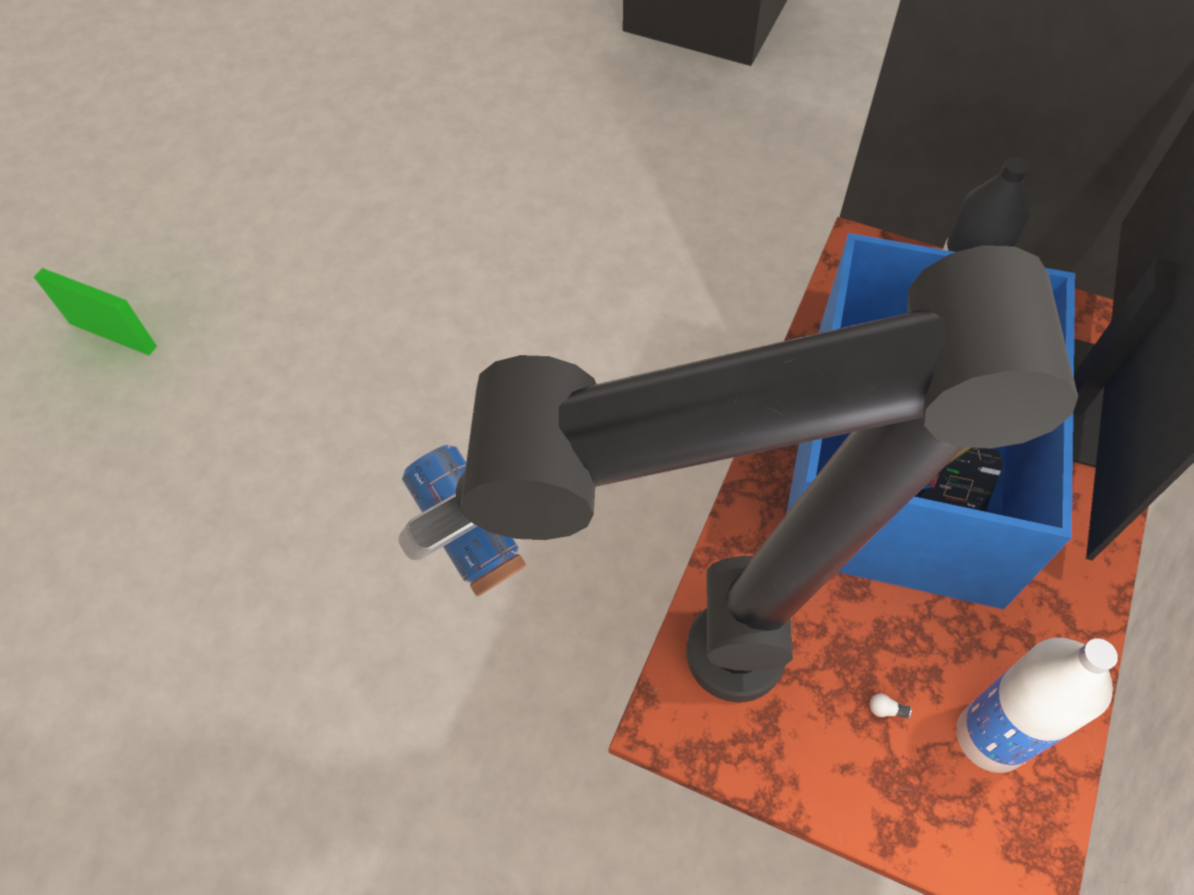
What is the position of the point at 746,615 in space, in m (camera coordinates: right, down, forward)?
(0.164, 0.183, 1.068)

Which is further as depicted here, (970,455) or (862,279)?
(862,279)

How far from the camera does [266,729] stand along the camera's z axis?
213.6 cm

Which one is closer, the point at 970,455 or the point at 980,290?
the point at 980,290

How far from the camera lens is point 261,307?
2735 mm

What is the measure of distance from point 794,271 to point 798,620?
5.522ft

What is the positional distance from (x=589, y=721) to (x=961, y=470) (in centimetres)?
112.1

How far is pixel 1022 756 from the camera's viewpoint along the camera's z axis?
1.113 m

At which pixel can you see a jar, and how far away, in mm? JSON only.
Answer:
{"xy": [476, 545], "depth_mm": 929}

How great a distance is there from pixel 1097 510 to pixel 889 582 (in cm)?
27.6

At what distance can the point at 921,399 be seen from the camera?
66.6cm

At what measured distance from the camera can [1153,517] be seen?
2.369 metres

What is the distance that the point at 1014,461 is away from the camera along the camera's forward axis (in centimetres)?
135.4

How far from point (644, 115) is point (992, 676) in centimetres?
233.1

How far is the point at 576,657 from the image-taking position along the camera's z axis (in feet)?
7.247

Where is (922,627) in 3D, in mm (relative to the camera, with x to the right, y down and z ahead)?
(427, 237, 1280)

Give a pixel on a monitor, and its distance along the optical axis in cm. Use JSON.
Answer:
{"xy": [1142, 356], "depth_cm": 125.6}

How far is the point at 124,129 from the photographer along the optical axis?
311.1cm
